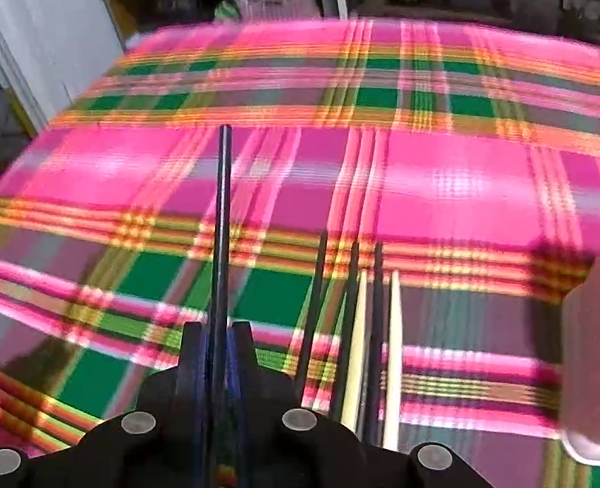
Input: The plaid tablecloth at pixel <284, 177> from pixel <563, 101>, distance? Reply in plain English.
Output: Just about 10.8 inches.
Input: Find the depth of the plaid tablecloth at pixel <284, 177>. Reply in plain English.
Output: Around 11.8 inches.
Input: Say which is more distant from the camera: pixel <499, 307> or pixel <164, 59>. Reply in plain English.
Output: My answer is pixel <164, 59>.
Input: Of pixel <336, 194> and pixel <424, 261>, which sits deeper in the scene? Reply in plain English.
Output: The farther one is pixel <336, 194>.
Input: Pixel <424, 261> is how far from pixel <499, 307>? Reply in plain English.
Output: Approximately 2.0 inches.
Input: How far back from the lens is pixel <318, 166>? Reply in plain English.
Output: 11.9 inches.
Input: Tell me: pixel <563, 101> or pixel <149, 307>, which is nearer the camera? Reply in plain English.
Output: It's pixel <149, 307>.
